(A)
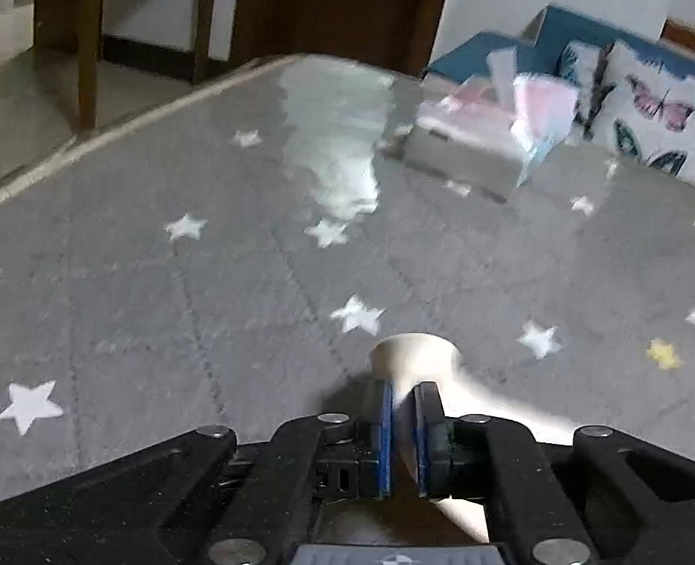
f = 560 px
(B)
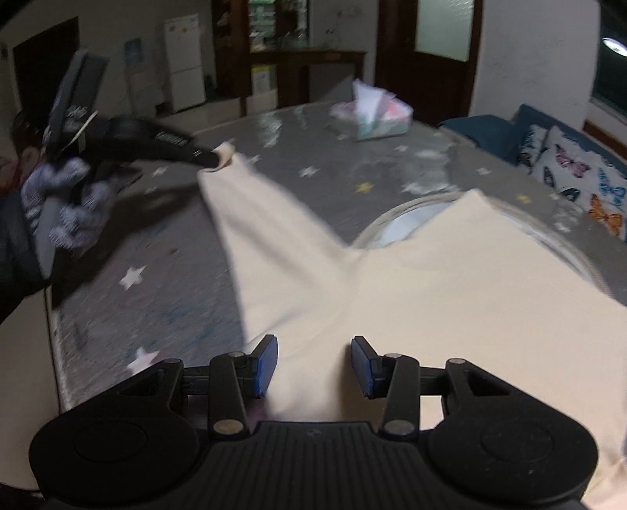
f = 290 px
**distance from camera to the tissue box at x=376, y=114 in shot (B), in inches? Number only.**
16.6

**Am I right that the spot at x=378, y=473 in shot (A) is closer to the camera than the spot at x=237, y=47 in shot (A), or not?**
yes

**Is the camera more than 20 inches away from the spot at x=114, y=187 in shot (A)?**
no

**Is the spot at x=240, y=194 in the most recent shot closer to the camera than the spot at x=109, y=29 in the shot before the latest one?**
yes

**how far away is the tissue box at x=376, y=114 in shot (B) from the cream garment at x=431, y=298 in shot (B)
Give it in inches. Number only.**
13.8

